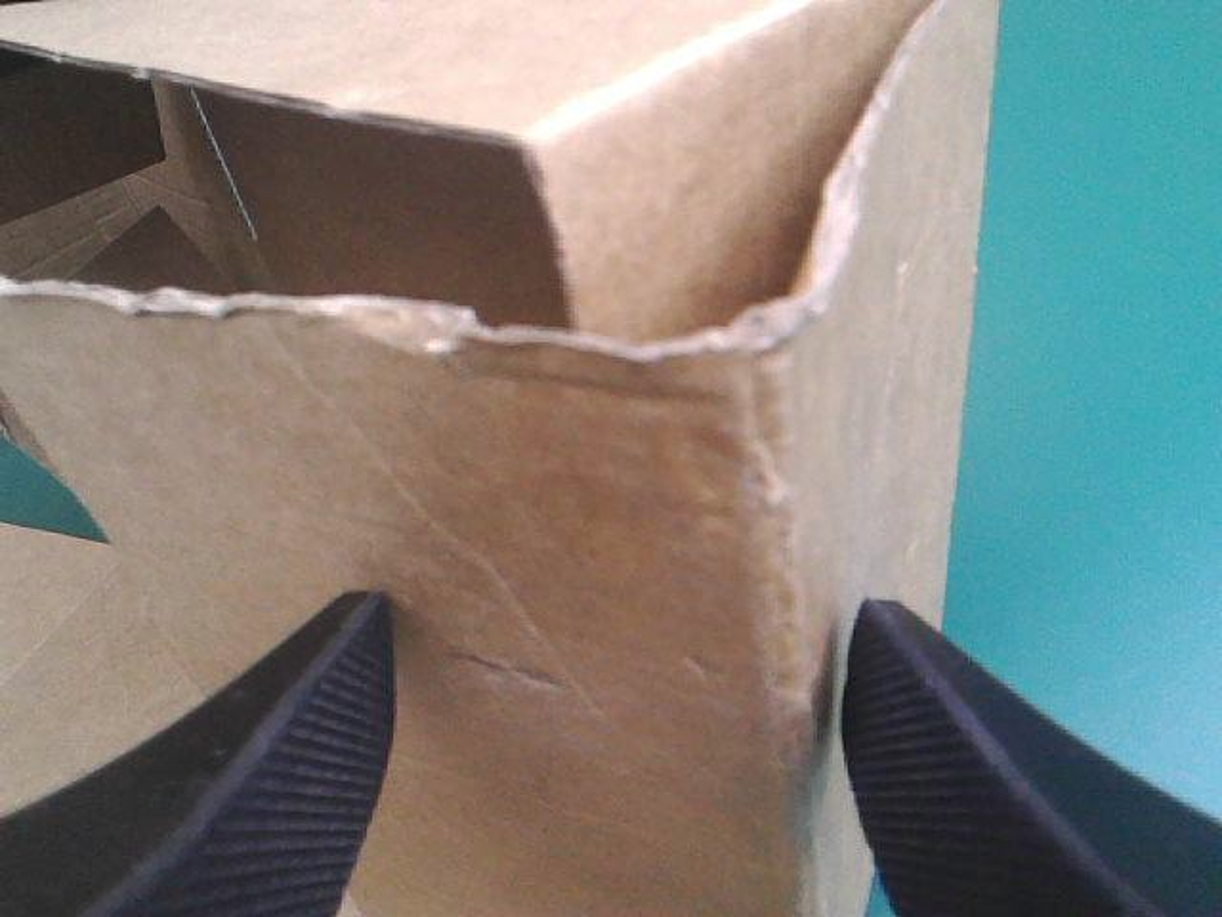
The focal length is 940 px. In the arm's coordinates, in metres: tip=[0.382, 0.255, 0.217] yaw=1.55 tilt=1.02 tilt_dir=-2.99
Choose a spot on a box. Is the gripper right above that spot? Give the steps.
Box: at (659, 405)
Going straight down, the gripper lands at: (619, 662)
Offset right in the picture ≈ 0.017 m
Offset up in the picture ≈ 0.001 m
Picture right, in the arm's axes = (cos(yaw), sin(yaw)) = (cos(1.55), sin(1.55)) = (0.021, 1.000)
Picture up, in the arm's axes = (-sin(yaw), cos(yaw)) = (-1.000, 0.021)
Move = offset right × picture right + offset up × picture up = 0.017 × (0.021, 1.000) + 0.001 × (-1.000, 0.021) = (-0.001, 0.017) m
New position = tip + move = (0.382, 0.255) + (-0.001, 0.017) = (0.381, 0.272) m
Distance to move = √((-0.001)² + 0.017²) = 0.017 m
Lined up (within 0.02 m)? 0.017 < 0.02, so yes
